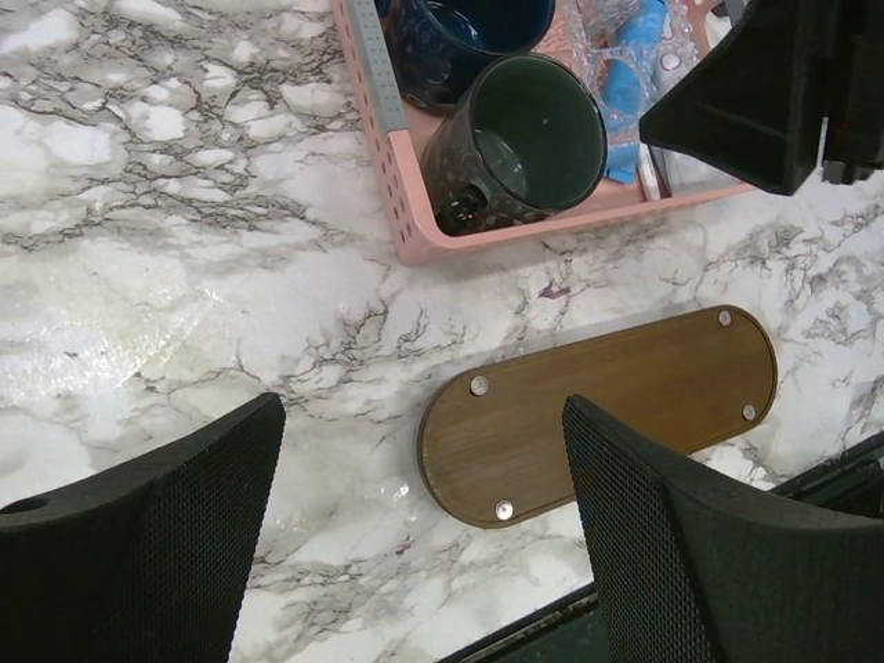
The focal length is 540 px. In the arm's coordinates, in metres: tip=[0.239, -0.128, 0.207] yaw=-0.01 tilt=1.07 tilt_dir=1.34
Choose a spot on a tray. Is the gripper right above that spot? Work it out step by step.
Tray: at (397, 127)
Going straight down, the gripper lands at: (319, 416)
Error right in the picture ≈ 0.022 m
Error up in the picture ≈ 0.143 m
Picture right, in the arm's axes = (cos(yaw), sin(yaw)) = (cos(-0.01), sin(-0.01)) = (1.000, -0.010)
Picture up, in the arm's axes = (-sin(yaw), cos(yaw)) = (0.010, 1.000)
Move = error right × picture right + error up × picture up = 0.022 × (1.000, -0.010) + 0.143 × (0.010, 1.000) = (0.023, 0.143) m
Goal = tip + move = (0.239, -0.128) + (0.023, 0.143) = (0.262, 0.015) m
Length of the move = √(0.023² + 0.143²) = 0.145 m
Lined up (within 0.02 m)? 0.145 ≥ 0.02, so no
